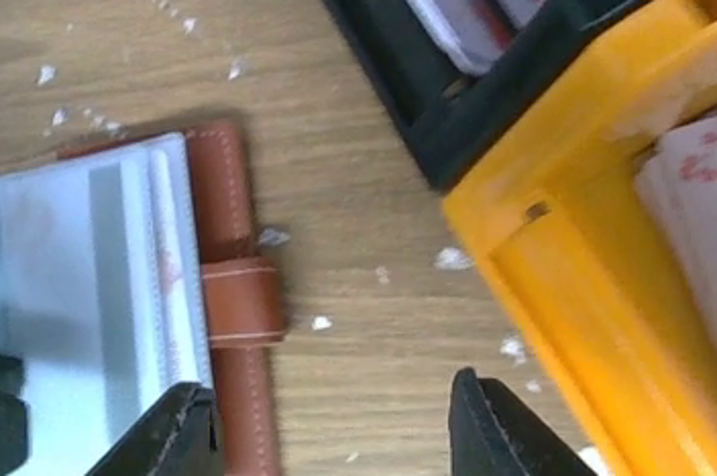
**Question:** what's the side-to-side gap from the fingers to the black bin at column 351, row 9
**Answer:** Right by 4 millimeters

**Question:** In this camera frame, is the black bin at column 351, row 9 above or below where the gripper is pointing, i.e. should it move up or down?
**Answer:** Up

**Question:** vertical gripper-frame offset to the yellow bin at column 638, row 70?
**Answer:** Up by 30 millimeters

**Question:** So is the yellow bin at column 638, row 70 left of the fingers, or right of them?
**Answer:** Right

